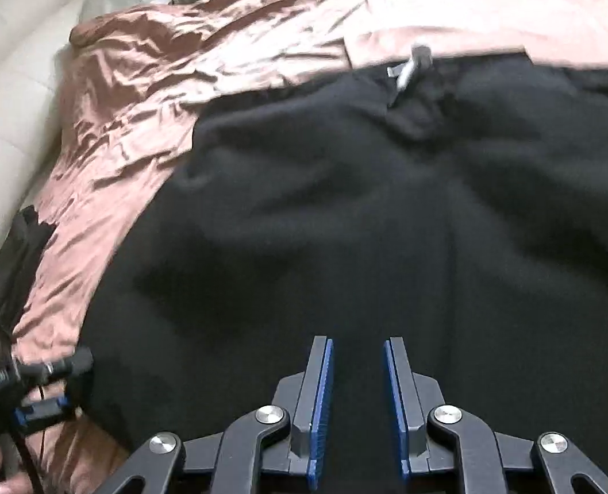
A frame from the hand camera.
Q: Distance of the spot at pixel <444, 467> from camera < 1 in? (yes/no)
A: No.
Q: How far off is the spot at pixel <198, 489> from the spot at pixel <92, 374>?
A: It's about 10.4 in.
Q: Roughly how far is the spot at pixel <274, 446> from the spot at pixel <293, 474> in the actual scene?
A: Close to 0.3 in.
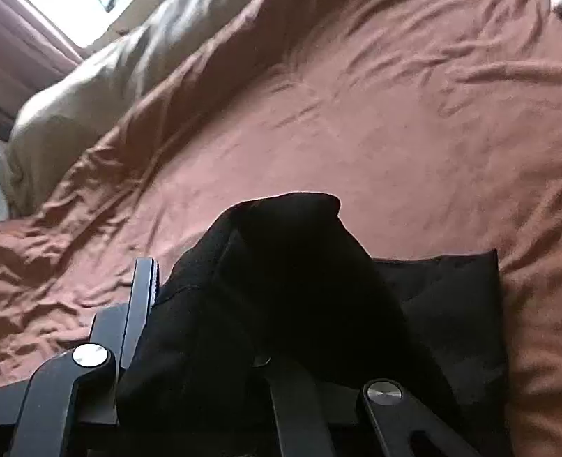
Q: Distance of the spot at pixel <392, 188> from camera < 10 in? (yes/no)
A: No.
Q: How far off is the spot at pixel <217, 331> from the spot at pixel <341, 24>?
A: It's about 26.4 in.
Q: Roughly how far is the spot at pixel <171, 242> from the spot at pixel <280, 111> in the actual scene?
A: Close to 10.6 in.
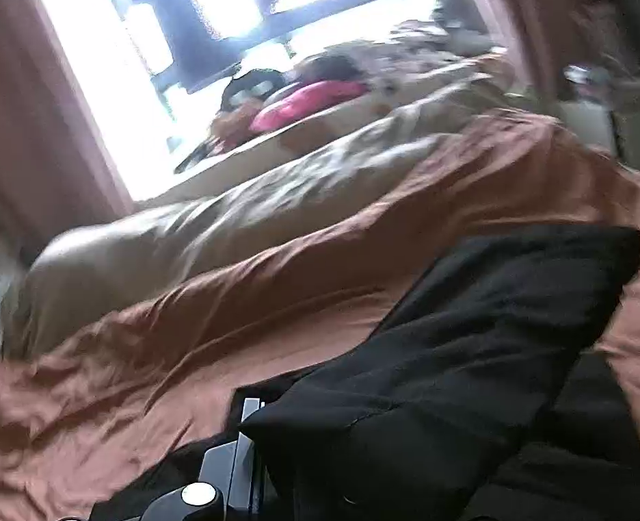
Q: Distance of the spot at pixel <584, 59> from camera < 20 in? (yes/no)
A: No.
Q: How far off is the spot at pixel <178, 519> from the spot at pixel <415, 512>?
A: It's about 1.6 in.
Q: Roughly how far is the spot at pixel <200, 494> from the spot at pixel <584, 59> in the actual scene?
A: Close to 67.2 in.
